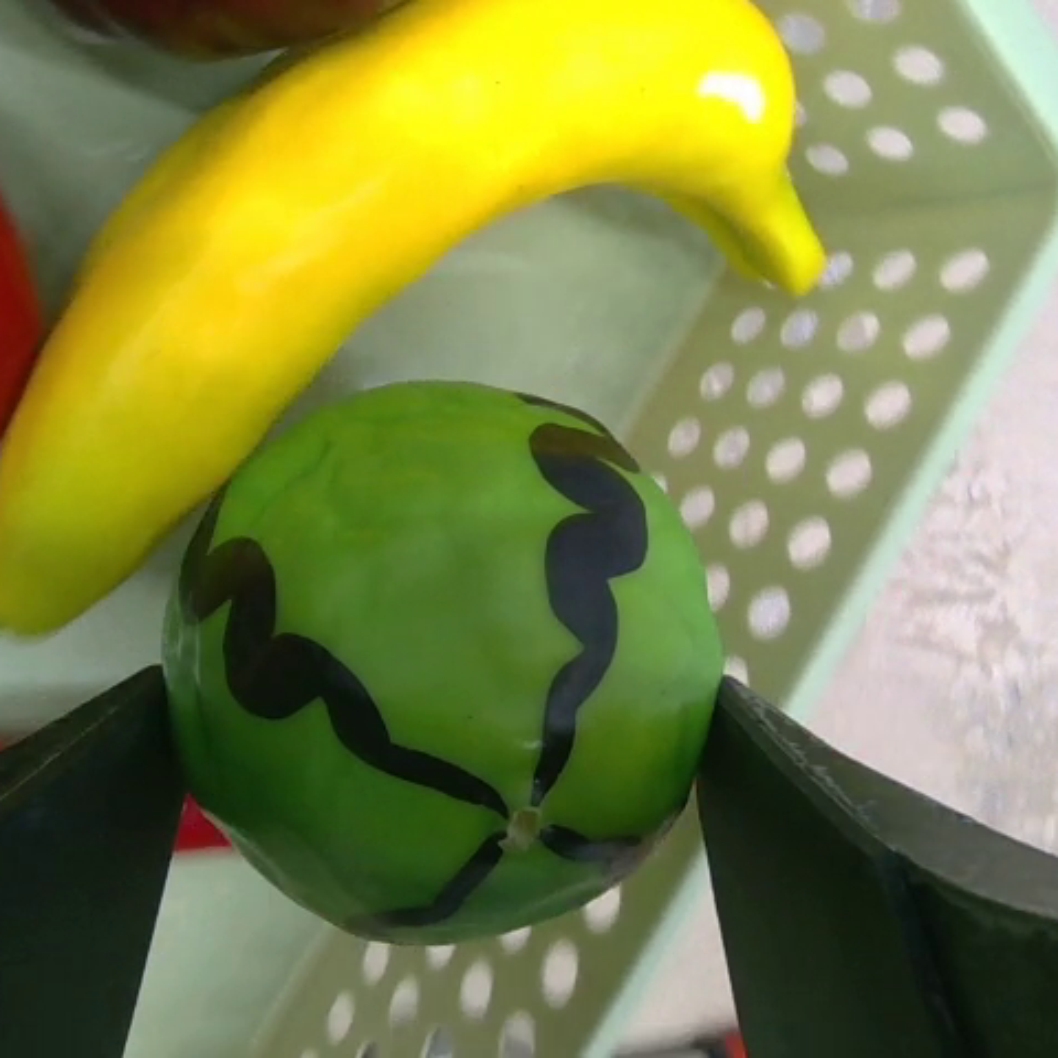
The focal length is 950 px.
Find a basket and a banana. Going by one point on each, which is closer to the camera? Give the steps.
Basket: at (792, 406), depth: about 19.2 cm
Banana: at (481, 104), depth: about 12.7 cm
Depths: 12.7 < 19.2
Answer: banana
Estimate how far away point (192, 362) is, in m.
0.126
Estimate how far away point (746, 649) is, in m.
0.170
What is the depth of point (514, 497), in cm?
11.1
